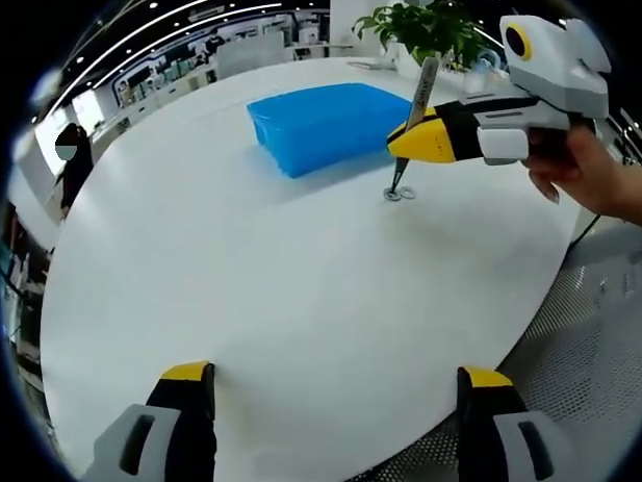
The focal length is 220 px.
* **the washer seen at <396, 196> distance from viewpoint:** 18.7 centimetres.
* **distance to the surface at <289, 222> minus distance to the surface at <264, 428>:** 8.5 centimetres.
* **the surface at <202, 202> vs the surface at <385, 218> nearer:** The surface at <385, 218>.
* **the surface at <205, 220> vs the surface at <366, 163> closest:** The surface at <205, 220>.
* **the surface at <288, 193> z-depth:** 19.6 centimetres.
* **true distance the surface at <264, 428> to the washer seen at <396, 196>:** 20.5 centimetres.
